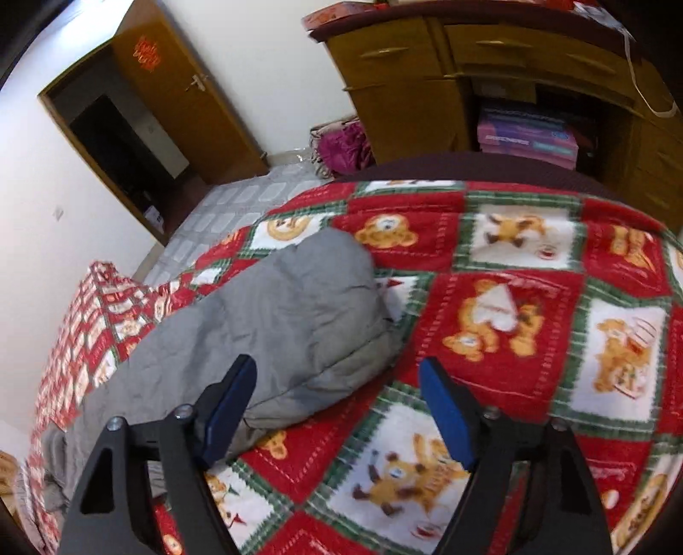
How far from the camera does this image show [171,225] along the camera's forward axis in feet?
6.905

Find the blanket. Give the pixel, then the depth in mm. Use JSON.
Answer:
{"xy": [512, 325], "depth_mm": 118}

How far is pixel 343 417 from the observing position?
0.434 ft

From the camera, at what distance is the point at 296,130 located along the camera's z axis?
1442mm

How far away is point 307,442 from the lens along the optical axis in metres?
0.131

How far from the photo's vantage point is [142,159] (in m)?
2.501

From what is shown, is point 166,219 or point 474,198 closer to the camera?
point 474,198

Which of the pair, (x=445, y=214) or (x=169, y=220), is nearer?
(x=445, y=214)

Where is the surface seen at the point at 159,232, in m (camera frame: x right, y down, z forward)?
(-1.494, -0.502, 1.842)

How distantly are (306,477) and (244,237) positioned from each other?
0.223 metres

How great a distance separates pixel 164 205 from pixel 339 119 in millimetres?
2660

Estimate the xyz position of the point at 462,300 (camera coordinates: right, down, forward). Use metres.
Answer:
(0.073, 0.005, 0.136)

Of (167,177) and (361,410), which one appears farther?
(167,177)

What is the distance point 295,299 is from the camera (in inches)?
6.18

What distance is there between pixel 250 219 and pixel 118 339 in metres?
1.238

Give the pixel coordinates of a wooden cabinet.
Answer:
(491, 77)

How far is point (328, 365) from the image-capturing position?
0.128 m

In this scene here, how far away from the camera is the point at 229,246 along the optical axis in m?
0.263

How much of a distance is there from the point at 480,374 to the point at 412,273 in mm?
75
